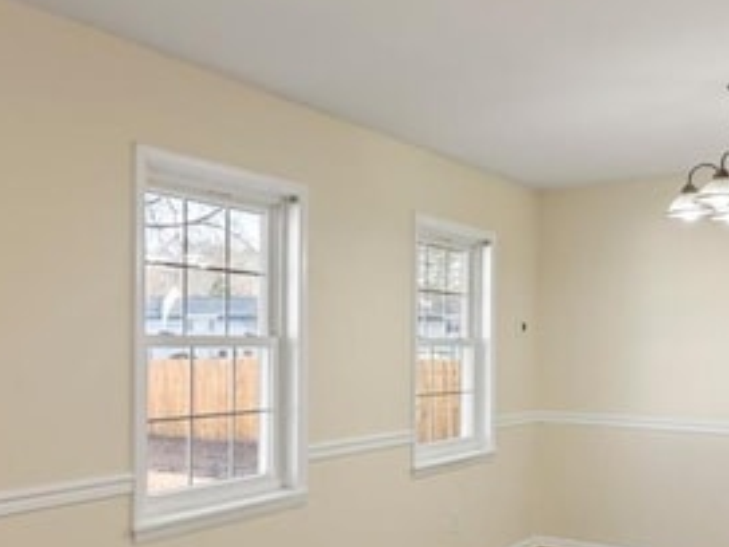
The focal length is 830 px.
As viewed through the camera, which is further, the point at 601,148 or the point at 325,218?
the point at 601,148

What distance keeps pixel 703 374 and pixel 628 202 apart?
1166 mm

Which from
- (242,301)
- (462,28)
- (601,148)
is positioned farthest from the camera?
(601,148)

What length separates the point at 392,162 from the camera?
14.5 feet

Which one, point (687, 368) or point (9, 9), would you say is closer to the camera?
point (9, 9)

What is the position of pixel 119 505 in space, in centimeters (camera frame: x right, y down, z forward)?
(-86, 81, 276)

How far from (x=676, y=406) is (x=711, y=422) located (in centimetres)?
21

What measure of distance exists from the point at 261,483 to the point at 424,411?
152 centimetres

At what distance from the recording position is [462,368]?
5.30 metres

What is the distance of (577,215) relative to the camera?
594 cm

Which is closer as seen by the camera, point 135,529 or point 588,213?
point 135,529

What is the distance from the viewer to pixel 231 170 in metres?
3.33

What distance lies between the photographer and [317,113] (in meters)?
3.86

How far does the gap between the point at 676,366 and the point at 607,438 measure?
64 centimetres

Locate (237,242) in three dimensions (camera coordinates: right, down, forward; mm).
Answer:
(-560, -130, 3550)

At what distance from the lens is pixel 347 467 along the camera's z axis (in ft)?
13.0

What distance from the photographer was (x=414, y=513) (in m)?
4.48

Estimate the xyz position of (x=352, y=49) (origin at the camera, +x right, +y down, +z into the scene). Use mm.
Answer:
(-64, -799, 3086)

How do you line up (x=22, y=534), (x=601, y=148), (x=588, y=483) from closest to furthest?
(x=22, y=534) < (x=601, y=148) < (x=588, y=483)

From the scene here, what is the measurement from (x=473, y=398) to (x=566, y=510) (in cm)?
116

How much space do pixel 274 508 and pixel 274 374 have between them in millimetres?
583

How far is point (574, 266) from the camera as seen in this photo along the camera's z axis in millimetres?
5924

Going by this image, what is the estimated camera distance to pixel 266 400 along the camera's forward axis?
3.64 metres
